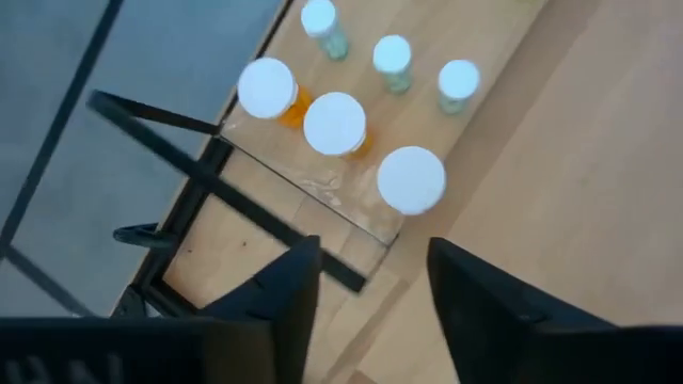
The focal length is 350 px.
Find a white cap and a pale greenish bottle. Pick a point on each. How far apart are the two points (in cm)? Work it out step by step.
White cap: at (411, 174), depth ≈ 23.7 cm
Pale greenish bottle: at (392, 48), depth ≈ 24.2 cm
Gap across the image ≈ 9.0 cm
Depth gap = 24.2 − 23.7 = 0.5 cm
Straight-line distance = √(gap across the image² + depth gap²) = √(9.0² + 0.5²) = 9.0 cm
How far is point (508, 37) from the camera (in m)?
0.28
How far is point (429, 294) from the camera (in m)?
0.34
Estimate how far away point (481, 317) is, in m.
0.07
